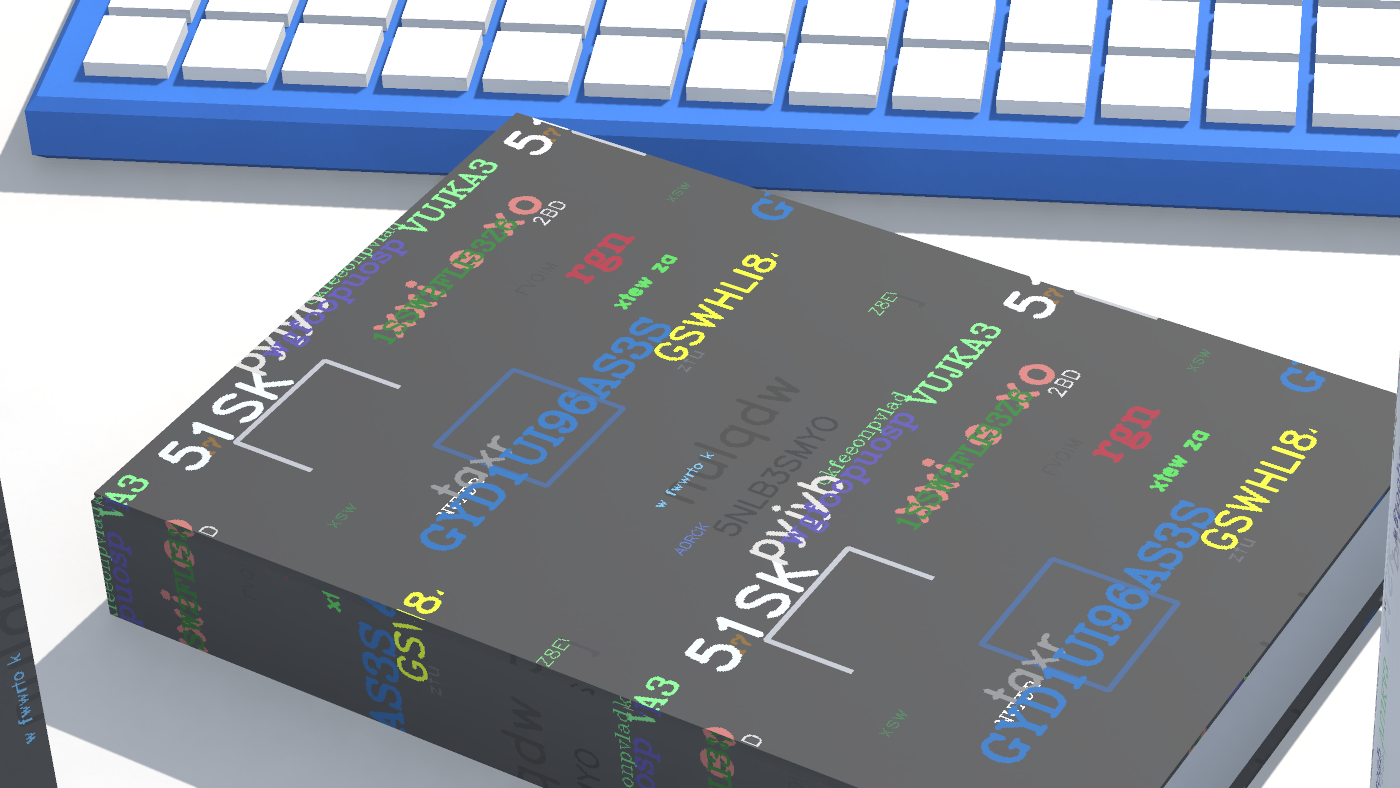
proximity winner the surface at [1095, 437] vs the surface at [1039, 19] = surface at [1095, 437]
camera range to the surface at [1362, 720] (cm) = 67.6
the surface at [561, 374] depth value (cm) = 71.4
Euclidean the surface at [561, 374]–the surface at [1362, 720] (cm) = 14.3
